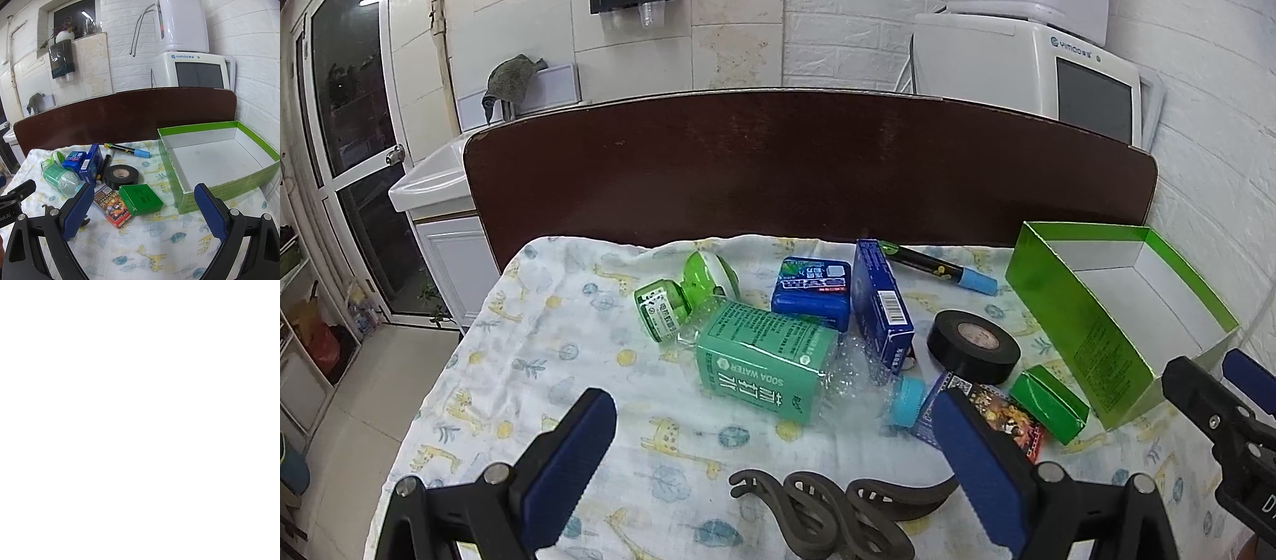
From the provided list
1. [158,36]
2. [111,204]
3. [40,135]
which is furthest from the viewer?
[158,36]

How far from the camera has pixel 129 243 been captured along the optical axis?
0.545ft

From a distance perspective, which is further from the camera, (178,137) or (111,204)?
(178,137)

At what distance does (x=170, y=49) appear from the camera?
360 millimetres

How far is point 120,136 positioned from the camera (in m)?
0.391

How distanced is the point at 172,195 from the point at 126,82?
770mm

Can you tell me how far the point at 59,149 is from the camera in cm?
39.7

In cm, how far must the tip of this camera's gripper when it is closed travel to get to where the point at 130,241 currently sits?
12.9

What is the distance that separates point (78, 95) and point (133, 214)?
892 mm

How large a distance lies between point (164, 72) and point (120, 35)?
1.873ft

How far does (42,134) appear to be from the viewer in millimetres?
390

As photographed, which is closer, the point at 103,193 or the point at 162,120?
the point at 103,193

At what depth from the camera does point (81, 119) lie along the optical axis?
367 mm

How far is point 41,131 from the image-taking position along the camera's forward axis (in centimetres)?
38.4

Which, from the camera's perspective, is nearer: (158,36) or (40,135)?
(40,135)

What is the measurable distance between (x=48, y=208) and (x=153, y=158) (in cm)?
29.2

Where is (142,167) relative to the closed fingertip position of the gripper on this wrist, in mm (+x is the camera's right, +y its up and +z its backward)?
(1, -25, -202)

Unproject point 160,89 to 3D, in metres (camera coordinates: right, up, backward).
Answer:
(0.054, 0.131, -0.326)

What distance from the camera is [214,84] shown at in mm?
350

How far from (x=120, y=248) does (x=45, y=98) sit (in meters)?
1.068

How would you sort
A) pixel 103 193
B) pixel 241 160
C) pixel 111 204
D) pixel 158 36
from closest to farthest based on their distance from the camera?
pixel 111 204, pixel 103 193, pixel 241 160, pixel 158 36

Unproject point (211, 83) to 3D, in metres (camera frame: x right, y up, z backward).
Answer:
(0.226, 0.184, -0.350)

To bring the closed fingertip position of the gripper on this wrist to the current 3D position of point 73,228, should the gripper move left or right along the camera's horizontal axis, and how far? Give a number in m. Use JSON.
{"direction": "left", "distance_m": 0.049}

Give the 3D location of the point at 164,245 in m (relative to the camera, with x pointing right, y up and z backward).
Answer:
(0.037, -0.164, -0.156)

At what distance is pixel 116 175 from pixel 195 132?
24.5 cm

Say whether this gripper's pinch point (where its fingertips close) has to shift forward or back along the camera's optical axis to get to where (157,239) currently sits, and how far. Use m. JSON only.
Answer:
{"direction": "forward", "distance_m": 0.039}

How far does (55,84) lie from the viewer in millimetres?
772
